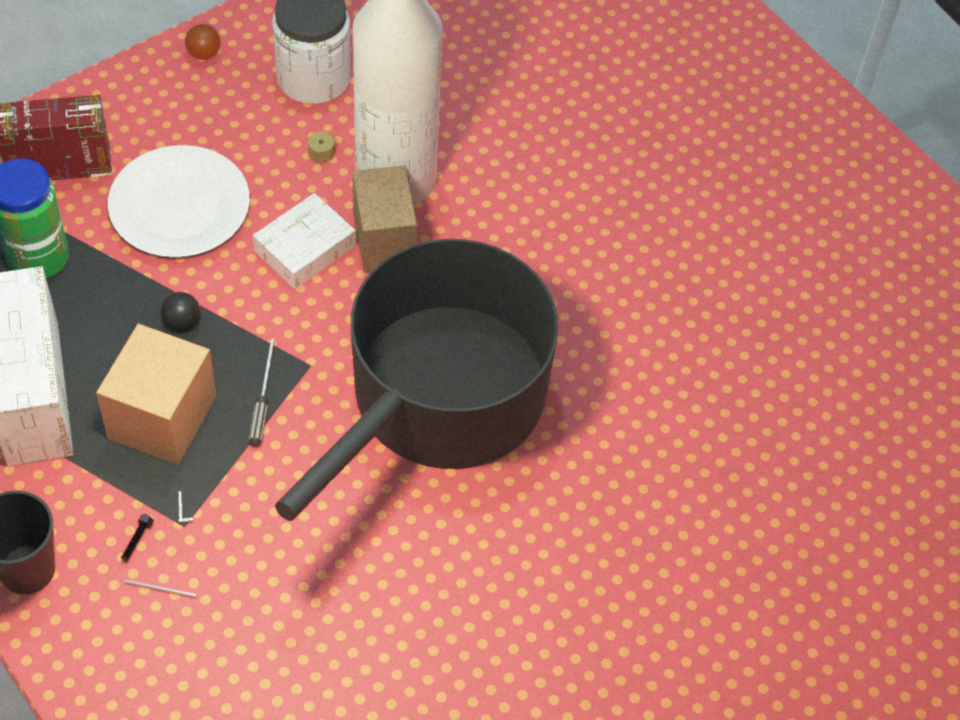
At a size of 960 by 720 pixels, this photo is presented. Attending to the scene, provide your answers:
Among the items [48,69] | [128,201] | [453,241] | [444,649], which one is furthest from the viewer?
[48,69]

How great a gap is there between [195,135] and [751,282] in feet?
2.058

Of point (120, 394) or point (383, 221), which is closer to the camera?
point (120, 394)

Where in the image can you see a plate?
(178, 201)

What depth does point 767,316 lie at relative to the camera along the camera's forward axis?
1.907 metres

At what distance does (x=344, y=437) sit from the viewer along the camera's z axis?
1.659 m

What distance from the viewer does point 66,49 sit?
121.57 inches

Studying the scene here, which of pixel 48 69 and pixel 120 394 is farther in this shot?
pixel 48 69

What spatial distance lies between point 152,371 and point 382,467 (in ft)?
0.794

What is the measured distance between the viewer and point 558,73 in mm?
2078

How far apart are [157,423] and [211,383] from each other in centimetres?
8.9

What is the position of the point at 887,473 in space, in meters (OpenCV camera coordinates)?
(0.405, 0.113, 1.811)

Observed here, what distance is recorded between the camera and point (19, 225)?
1804 millimetres

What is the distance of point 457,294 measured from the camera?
1.872 m

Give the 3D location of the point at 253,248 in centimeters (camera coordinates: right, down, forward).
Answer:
(-23.9, -11.8, 192.5)

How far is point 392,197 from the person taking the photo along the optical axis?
187.5cm

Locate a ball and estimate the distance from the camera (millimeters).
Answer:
[202, 42], 2033 millimeters

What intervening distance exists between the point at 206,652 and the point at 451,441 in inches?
11.90

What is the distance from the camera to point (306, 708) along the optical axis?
1649 mm
